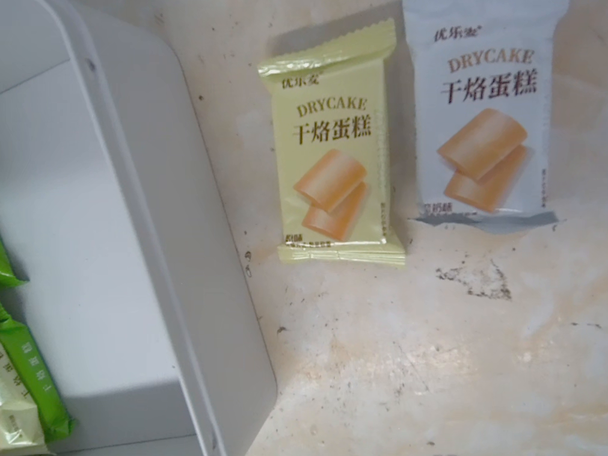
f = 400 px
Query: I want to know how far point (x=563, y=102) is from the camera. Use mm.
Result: 140 mm.
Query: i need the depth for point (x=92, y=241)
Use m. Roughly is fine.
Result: 0.21 m.
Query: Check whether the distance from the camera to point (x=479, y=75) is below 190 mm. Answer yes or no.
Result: Yes.
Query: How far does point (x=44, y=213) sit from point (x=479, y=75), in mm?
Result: 212 mm.
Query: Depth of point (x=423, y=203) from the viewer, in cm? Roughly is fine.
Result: 15 cm.
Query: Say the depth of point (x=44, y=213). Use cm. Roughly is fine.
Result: 22 cm.
